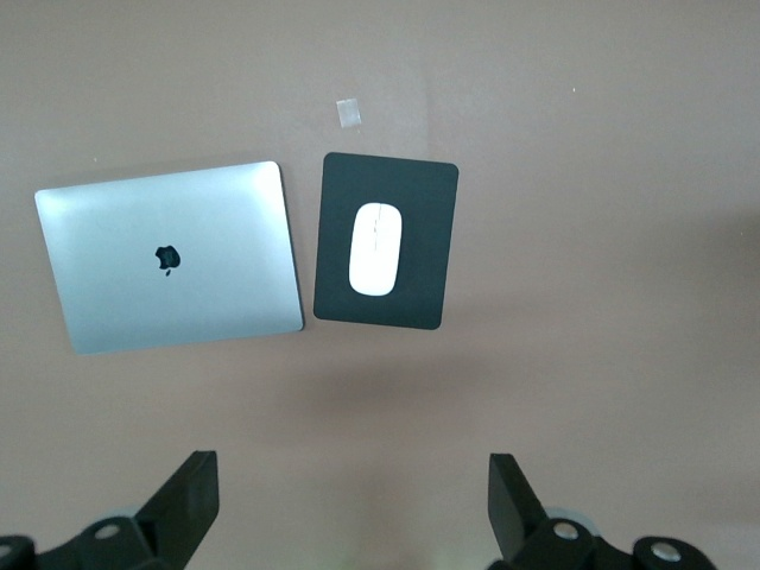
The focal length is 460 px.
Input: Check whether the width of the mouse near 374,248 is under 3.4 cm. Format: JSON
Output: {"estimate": false}
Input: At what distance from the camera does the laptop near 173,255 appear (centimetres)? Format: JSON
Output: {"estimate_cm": 56.4}
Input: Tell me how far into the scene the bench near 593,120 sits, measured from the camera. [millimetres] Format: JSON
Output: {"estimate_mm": 535}
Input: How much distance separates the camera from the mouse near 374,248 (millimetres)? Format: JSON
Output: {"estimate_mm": 559}
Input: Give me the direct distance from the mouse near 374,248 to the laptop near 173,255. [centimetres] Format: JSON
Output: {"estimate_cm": 24.7}
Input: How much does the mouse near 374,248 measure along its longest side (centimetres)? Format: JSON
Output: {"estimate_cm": 11.3}
